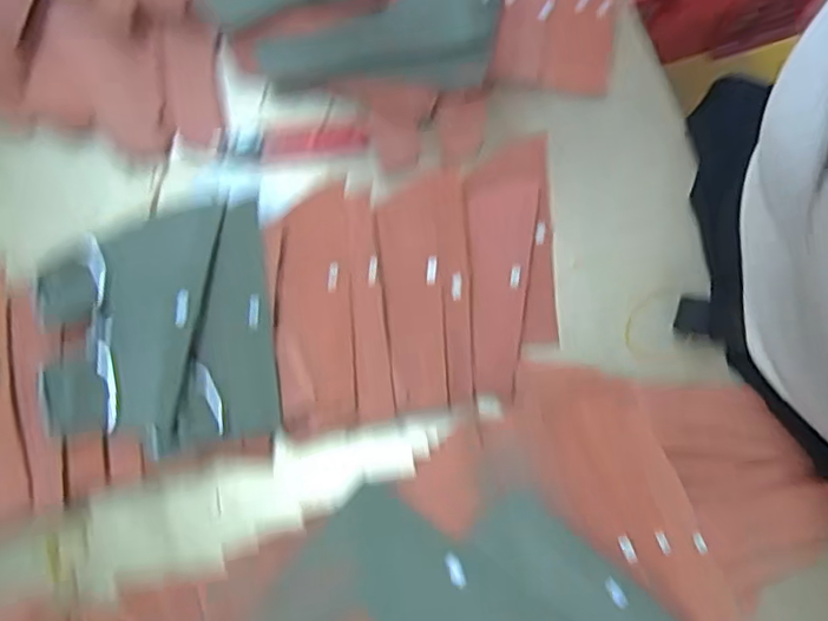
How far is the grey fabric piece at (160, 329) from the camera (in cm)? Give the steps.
Edges: (160, 213), (158, 459)
Actual size ≈ 14.4 cm
Size in pixels = √((160 − 158)² + (459 − 213)²) = 246 px
Focal length ≈ 680 px
Distance from the camera = focal length × actual size ÷ size in pixels = 680 × 14.4 ÷ 246 = 39.8 cm
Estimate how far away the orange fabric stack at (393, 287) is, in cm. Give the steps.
Edges: (274, 309), (552, 264)
Actual size ≈ 17.7 cm
Size in pixels = √((552 − 274)² + (309 − 264)²) = 282 px
Distance from the camera = focal length × actual size ÷ size in pixels = 680 × 17.7 ÷ 282 = 42.7 cm
